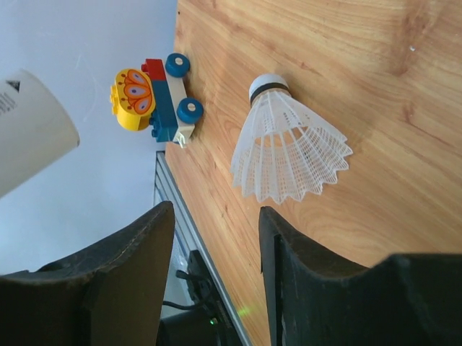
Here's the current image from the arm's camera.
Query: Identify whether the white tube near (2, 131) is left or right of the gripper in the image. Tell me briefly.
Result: Left, no doubt.
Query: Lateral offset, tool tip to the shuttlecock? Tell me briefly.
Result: Best guess: 1.8 inches right.
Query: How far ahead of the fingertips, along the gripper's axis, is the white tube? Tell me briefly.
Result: Estimated 1.9 inches.
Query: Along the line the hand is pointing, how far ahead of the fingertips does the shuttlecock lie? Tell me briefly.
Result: 2.2 inches forward.
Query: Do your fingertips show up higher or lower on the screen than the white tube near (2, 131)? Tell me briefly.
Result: The fingertips are lower in the image.
